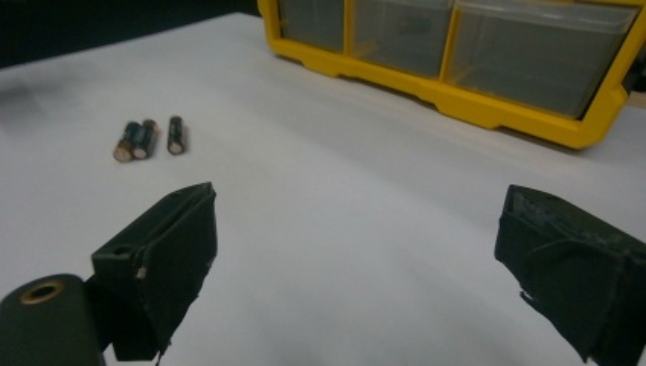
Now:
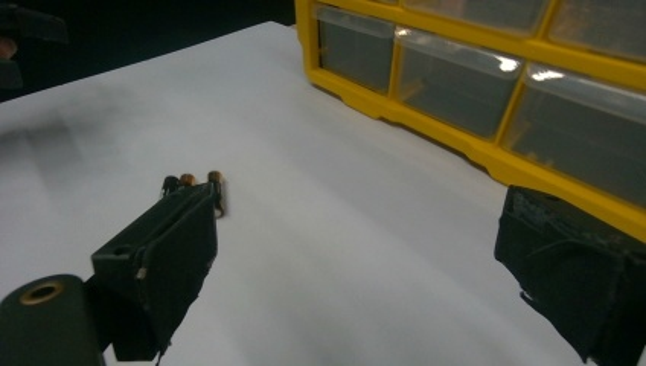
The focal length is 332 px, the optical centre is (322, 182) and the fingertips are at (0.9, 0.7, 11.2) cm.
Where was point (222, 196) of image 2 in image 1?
[183, 135]
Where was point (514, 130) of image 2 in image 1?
[457, 66]
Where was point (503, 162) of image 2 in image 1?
[448, 93]
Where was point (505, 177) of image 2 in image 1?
[451, 109]
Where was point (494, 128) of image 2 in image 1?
[439, 66]
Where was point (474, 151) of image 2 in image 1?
[422, 89]
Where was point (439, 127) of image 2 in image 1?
[391, 73]
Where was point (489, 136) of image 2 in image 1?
[435, 74]
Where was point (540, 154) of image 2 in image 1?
[482, 87]
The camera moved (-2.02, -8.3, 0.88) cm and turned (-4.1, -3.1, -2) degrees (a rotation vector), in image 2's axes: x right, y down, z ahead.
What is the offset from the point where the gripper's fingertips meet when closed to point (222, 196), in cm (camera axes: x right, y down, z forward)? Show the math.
Match in image 1: (183, 135)
Lens distortion: small
With the camera's turn undone = (183, 135) rotated by (4.1, 3.1, 2) degrees = (204, 107)
Parallax in y = 107 − 196 = -89 px
Pixels from centre = 107 − 182 = -75 px
Depth = (focal length × move down − pixels from centre × move ahead) ÷ parallax = (332 × (-8.3) − (-75) × 0.88) ÷ (-89) = (-2755.6 − (-66)) ÷ (-89) = -2689.6 ÷ (-89) = 30.2 cm
Right of the camera = (x − centre x) × depth ÷ focal length = (222 − 322) × 30.2 ÷ 332 = -9.1 cm
Down from the camera = (y − centre y) × depth ÷ focal length = (196 − 182) × 30.2 ÷ 332 = 1.3 cm
From the fingertips = (right, down, depth) − fingertips = (-9.1, 1.3, 30.2) − (0.9, 0.7, 11.2) = (-10.0, 0.6, 19.0) cm
Between the fingers? no
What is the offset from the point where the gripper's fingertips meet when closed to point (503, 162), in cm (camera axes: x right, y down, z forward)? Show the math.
Match in image 1: (448, 93)
Lens distortion: small
With the camera's turn undone = (448, 93) rotated by (4.1, 3.1, 2) degrees = (476, 70)
Parallax in y = 70 − 162 = -92 px
Pixels from centre = 70 − 182 = -112 px
Depth = (focal length × move down − pixels from centre × move ahead) ÷ parallax = (332 × (-8.3) − (-112) × 0.88) ÷ (-92) = (-2755.6 − (-98.56)) ÷ (-92) = -2657.04 ÷ (-92) = 28.9 cm
Right of the camera ≈ 15.9 cm
Down from the camera ≈ -1.8 cm
From the fingertips = (right, down, depth) − fingertips = (15.9, -1.8, 28.9) − (0.9, 0.7, 11.2) = (15.0, -2.5, 17.7) cm
Between the fingers? no
